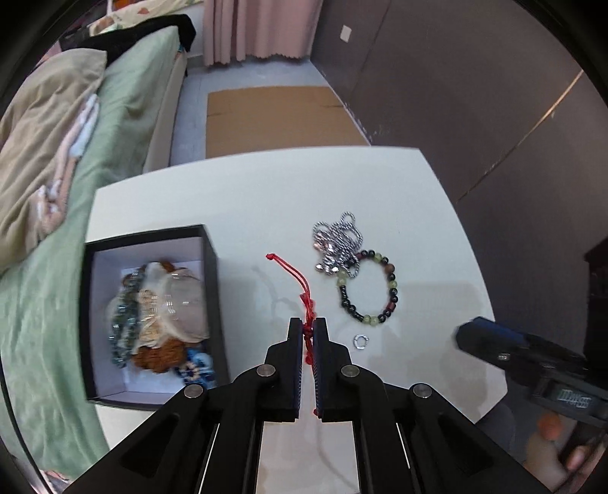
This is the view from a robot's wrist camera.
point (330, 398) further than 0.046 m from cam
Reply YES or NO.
YES
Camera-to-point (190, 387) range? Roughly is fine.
Estimated at 0.06 m.
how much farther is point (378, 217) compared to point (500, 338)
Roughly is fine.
The gap is 0.14 m.
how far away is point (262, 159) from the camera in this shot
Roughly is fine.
Estimated at 0.24 m.
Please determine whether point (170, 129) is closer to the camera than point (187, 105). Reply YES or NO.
YES
